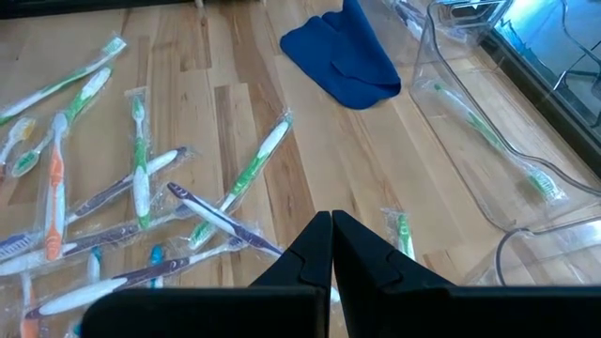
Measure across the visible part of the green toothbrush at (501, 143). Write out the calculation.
Actual span ≈ 17.9 cm
Edge pixels: (448, 90), (558, 199)
Span in the image = √((558 - 448)² + (199 - 90)²) = 155 px
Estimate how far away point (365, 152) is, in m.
0.345
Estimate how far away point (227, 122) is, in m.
0.364
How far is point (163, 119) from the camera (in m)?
0.363
